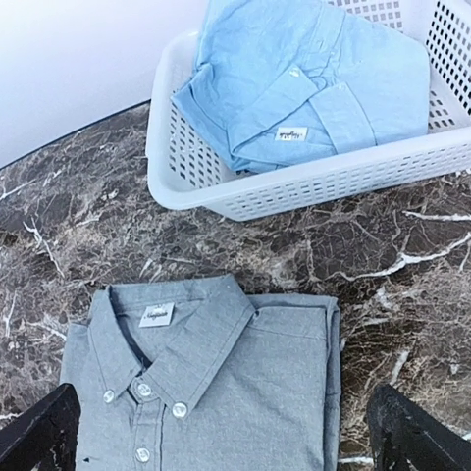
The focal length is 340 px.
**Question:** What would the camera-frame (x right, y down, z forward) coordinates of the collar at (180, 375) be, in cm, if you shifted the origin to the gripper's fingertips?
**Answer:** (-3.4, 5.7, 15.3)

